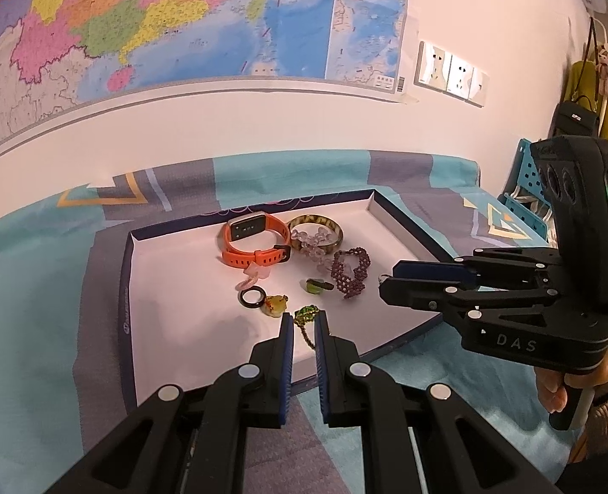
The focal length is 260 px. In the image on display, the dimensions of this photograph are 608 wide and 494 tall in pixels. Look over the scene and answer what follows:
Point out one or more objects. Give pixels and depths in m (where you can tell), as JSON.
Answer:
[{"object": "blue crate", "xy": [520, 190], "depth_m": 0.678}, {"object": "purple beaded bracelet", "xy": [351, 272]}, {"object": "green stone", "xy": [306, 314], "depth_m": 0.138}, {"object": "yellow-stone ring", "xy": [275, 305]}, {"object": "black ring", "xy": [252, 297]}, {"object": "amber bangle", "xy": [317, 229]}]

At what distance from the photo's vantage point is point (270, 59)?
27.7cm

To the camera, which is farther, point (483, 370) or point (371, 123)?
point (371, 123)

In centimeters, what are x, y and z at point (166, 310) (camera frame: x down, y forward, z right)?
(5.2, 19.1, -11.4)

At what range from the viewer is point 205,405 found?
0.061 meters

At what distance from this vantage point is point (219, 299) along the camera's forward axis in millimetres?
209

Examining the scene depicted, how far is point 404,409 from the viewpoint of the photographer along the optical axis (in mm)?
63

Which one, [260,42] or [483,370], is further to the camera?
[260,42]

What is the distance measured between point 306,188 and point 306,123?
0.100 m

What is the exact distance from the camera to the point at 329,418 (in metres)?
0.065

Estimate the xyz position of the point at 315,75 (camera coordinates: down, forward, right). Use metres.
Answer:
(-0.244, 0.315, 0.017)

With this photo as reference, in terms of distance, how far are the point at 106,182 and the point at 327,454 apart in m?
0.383

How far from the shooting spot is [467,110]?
451 mm

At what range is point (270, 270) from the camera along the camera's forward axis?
24.2 centimetres

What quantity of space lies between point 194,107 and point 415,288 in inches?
12.63

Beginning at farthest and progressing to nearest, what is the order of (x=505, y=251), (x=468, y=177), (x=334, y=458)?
(x=468, y=177), (x=505, y=251), (x=334, y=458)

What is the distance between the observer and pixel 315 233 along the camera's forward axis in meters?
0.294

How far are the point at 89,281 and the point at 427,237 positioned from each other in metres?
0.362
